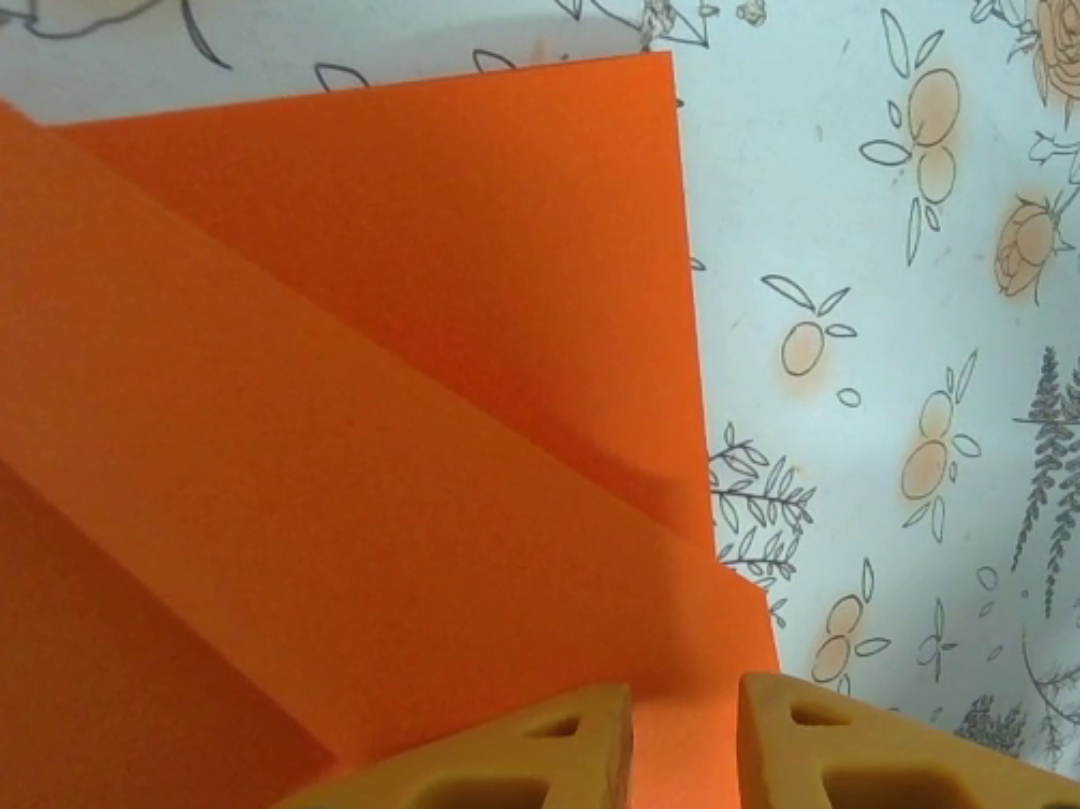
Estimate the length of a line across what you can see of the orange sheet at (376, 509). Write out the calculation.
True size ≈ 7.0 cm
Edge pixels: (83, 532), (704, 484)
Size in pixels = √((704 - 83)² + (532 - 484)²) = 623 px
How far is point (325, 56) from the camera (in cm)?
7.3
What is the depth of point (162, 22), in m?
0.066
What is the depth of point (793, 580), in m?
0.135
